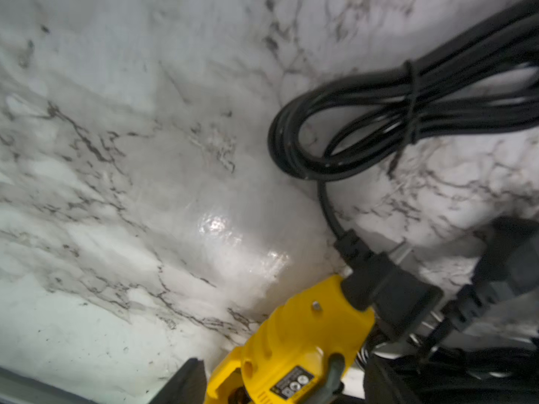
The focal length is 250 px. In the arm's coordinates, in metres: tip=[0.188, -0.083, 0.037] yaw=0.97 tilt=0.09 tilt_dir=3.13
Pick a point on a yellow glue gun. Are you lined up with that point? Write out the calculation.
Yellow glue gun: pixel (286, 348)
Spot straight below the gripper: (281, 369)
Gap right in the image ≈ 0.002 m
Gap up in the image ≈ 0.008 m
Image right, in the arm's axes = (cos(yaw), sin(yaw)) = (cos(0.97), sin(0.97)) = (0.565, 0.825)
Image up, in the arm's axes = (-sin(yaw), cos(yaw)) = (-0.825, 0.565)
Move = gap right × image right + gap up × image up = 0.002 × (0.565, 0.825) + 0.008 × (-0.825, 0.565) = (-0.005, 0.006) m
Target = tip + move = (0.188, -0.083) + (-0.005, 0.006) = (0.183, -0.077) m
Distance to move = √((-0.005)² + 0.006²) = 0.008 m
Lined up (within 0.02 m)? 0.008 < 0.02, so yes
